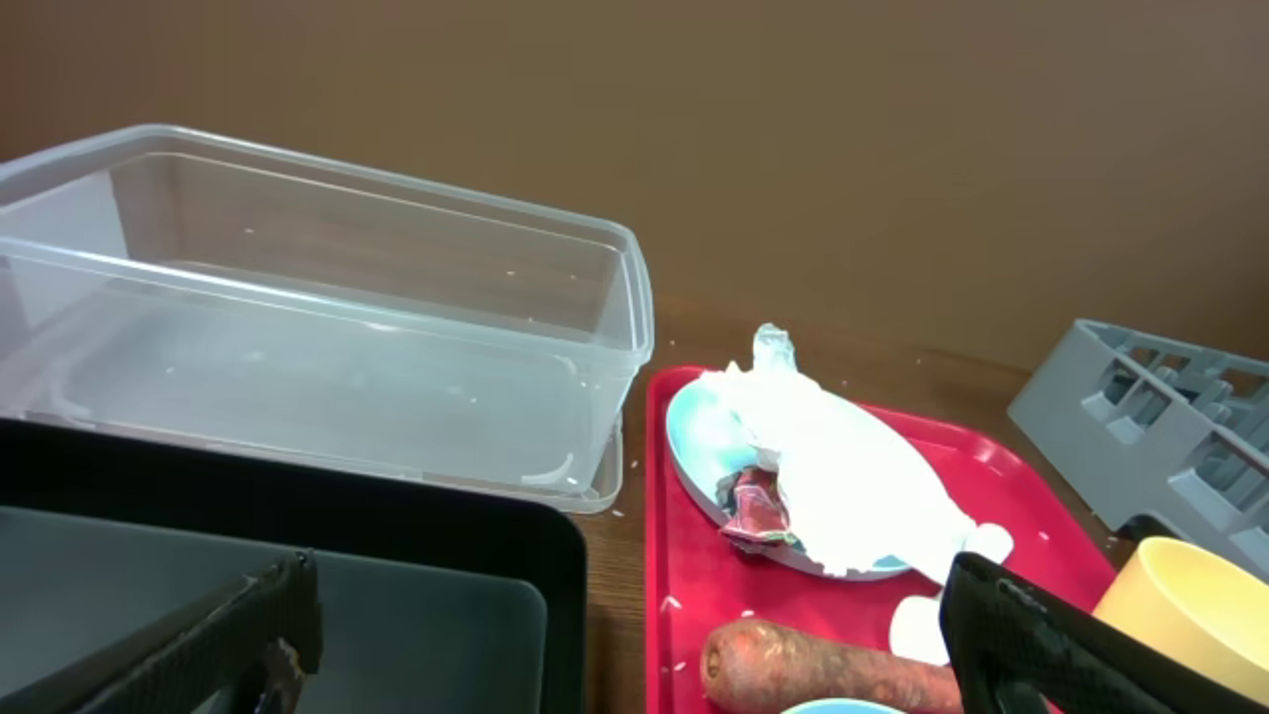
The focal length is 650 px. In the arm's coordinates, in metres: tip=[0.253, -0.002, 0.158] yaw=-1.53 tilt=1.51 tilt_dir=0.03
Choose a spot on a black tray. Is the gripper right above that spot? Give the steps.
Black tray: at (427, 619)
Where the gripper would land: below the picture
Error right in the picture: about -0.046 m
Error up in the picture: about 0.115 m
Picture right, in the arm's axes = (cos(yaw), sin(yaw)) = (cos(-1.53), sin(-1.53)) = (0.041, -0.999)
Picture up, in the arm's axes = (-sin(yaw), cos(yaw)) = (0.999, 0.041)
Move = error right * picture right + error up * picture up = -0.046 * (0.041, -0.999) + 0.115 * (0.999, 0.041) = (0.113, 0.051) m
Target = tip + move = (0.253, -0.002) + (0.113, 0.051) = (0.366, 0.049) m
Distance to move = sqrt(0.113^2 + 0.051^2) = 0.124 m
Lined up (within 0.02 m)? 0.124 >= 0.02, so no
